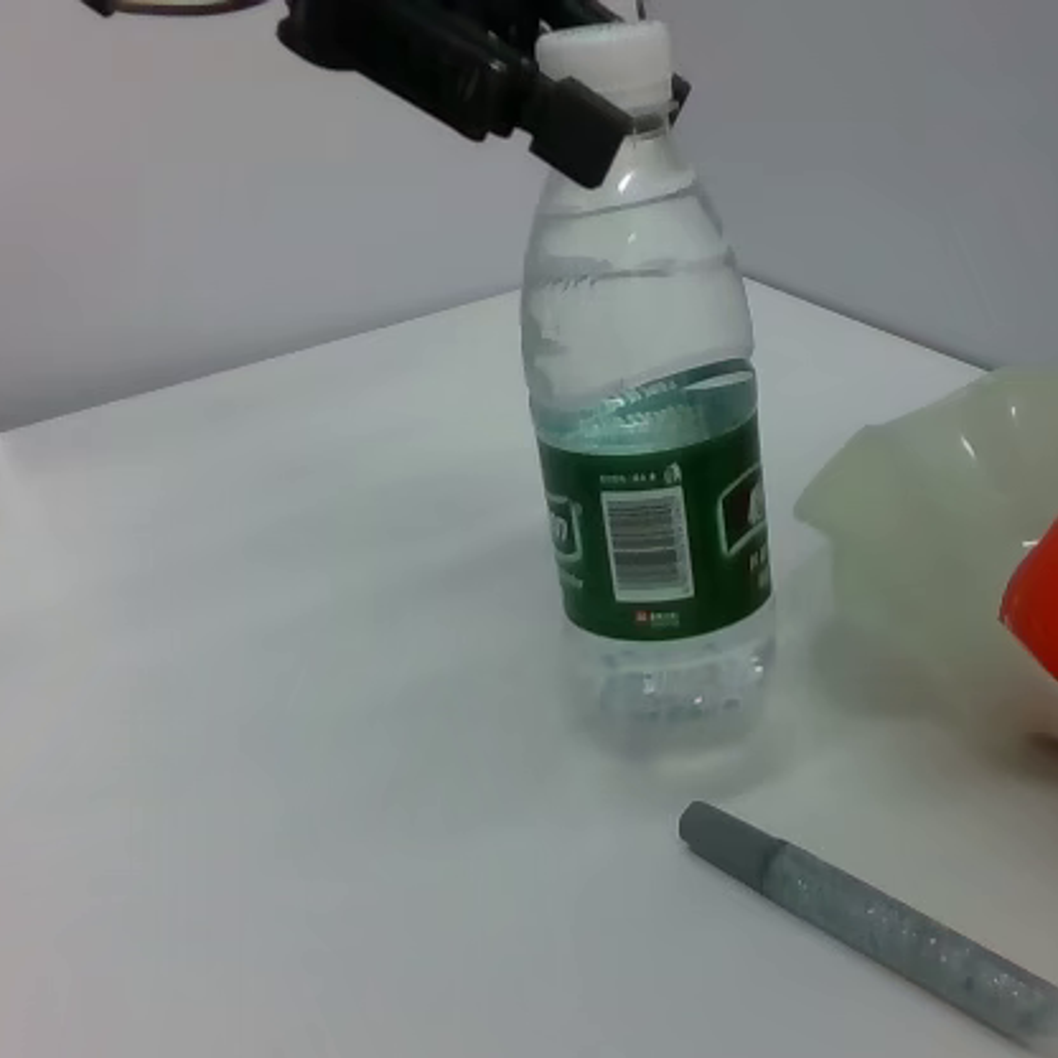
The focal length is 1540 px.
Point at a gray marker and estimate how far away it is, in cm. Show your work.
Location: (993, 990)
Endpoints: (888, 966), (918, 912)
Size in pixels = sqrt((918 - 888)^2 + (966 - 912)^2) = 62 px
True size ≈ 1.4 cm
Distance = focal length * true size / size in pixels = 1540 * 1.4 / 62 = 34.8 cm
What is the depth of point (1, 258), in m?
0.779
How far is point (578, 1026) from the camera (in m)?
0.365
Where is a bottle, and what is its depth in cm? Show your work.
Location: (637, 324)
Endpoints: (529, 395), (752, 376)
Size in pixels = sqrt((752 - 529)^2 + (395 - 376)^2) = 224 px
True size ≈ 6.3 cm
Distance = focal length * true size / size in pixels = 1540 * 6.3 / 224 = 43.3 cm
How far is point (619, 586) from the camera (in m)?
0.445
